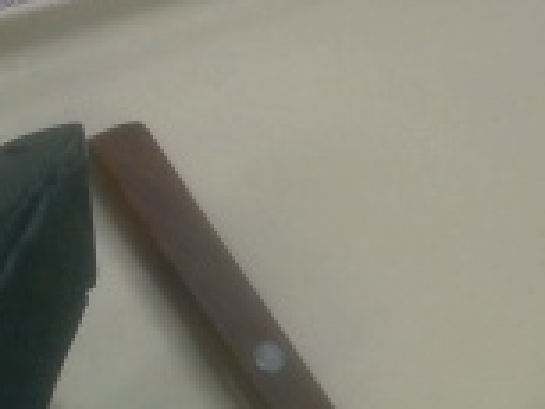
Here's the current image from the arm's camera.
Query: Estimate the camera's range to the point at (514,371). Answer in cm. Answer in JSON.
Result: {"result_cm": 17.9}
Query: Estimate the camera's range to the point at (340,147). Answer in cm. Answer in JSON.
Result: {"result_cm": 20.3}
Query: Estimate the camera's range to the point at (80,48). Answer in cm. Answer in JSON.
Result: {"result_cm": 19.5}
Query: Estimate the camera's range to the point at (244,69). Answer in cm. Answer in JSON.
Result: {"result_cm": 20.9}
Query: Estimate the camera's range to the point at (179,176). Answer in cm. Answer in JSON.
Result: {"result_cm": 18.3}
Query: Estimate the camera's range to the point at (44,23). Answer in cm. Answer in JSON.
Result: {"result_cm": 18.7}
